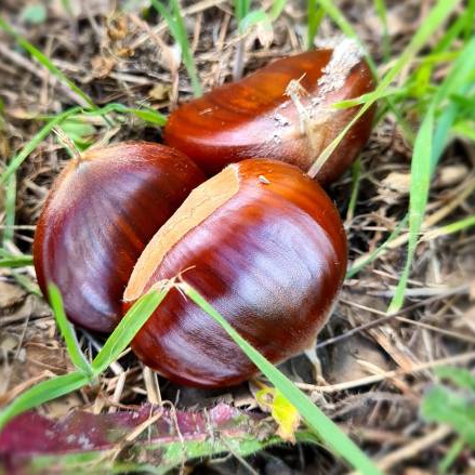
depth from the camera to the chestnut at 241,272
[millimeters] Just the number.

119

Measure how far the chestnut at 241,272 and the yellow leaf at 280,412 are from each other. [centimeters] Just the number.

2.0

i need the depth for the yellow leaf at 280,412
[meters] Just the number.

0.124

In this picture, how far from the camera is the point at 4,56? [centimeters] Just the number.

18.1

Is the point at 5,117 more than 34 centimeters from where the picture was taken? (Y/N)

N

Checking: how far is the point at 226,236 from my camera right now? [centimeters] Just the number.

12.0

